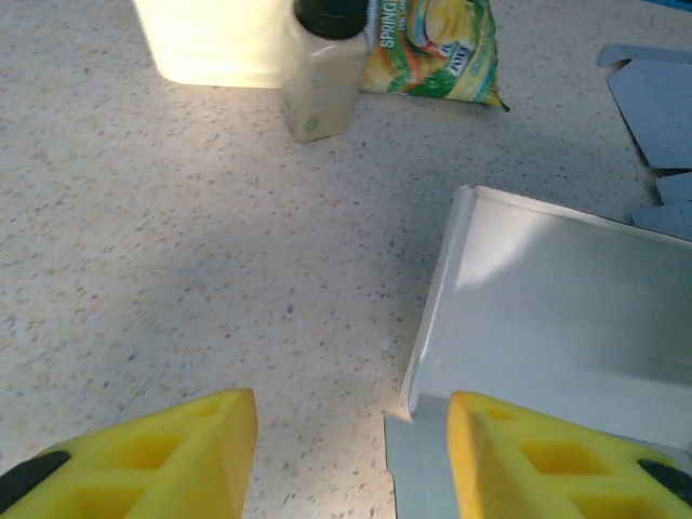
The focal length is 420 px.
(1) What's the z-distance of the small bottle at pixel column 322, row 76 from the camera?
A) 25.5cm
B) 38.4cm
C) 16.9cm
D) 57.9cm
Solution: A
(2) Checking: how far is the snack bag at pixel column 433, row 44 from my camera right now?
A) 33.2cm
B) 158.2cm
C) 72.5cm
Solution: A
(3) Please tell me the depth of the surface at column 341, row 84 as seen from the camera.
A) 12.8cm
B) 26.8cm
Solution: B
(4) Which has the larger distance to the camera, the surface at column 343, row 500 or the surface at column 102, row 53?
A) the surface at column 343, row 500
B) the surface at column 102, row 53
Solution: B
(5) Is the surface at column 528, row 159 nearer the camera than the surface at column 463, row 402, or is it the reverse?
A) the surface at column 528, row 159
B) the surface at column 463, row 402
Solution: B
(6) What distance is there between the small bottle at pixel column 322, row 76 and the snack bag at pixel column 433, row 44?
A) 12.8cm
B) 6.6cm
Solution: A
